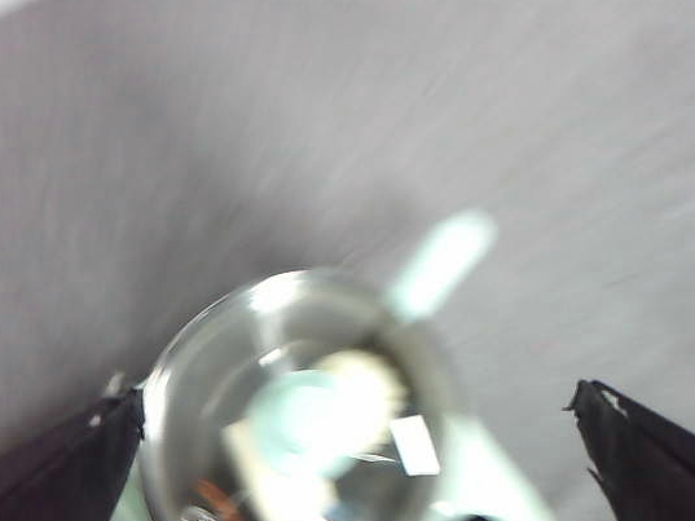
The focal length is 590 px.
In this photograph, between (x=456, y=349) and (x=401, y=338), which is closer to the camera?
(x=401, y=338)

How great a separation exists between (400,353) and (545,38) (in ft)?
1.33

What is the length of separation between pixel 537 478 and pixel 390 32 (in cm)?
40.6

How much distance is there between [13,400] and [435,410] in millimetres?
299

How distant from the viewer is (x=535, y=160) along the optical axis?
52.2 cm

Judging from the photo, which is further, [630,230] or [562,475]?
[630,230]

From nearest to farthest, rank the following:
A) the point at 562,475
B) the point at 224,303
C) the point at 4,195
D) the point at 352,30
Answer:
the point at 224,303 → the point at 562,475 → the point at 4,195 → the point at 352,30

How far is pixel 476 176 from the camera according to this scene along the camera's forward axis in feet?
1.68

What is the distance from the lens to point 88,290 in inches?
17.52

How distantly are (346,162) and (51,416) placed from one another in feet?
0.96

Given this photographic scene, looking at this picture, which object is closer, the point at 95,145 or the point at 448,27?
the point at 95,145

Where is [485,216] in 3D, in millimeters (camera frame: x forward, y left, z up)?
(499, -118, 38)

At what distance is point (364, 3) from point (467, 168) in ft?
0.63

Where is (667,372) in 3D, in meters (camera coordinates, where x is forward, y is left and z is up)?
(0.464, -0.255, -0.090)

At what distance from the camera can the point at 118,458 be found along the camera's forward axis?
0.367 ft

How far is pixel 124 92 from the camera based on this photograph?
0.51 meters

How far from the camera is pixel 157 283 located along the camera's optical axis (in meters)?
0.45

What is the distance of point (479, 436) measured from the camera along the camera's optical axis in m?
0.43

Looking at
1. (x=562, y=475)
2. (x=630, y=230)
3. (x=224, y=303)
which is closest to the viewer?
(x=224, y=303)

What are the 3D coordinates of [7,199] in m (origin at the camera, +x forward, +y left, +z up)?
(0.464, 0.263, 0.047)

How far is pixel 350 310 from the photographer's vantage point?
0.31 m

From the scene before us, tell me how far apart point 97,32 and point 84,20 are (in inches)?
0.71

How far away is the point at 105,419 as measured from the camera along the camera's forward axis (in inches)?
4.21
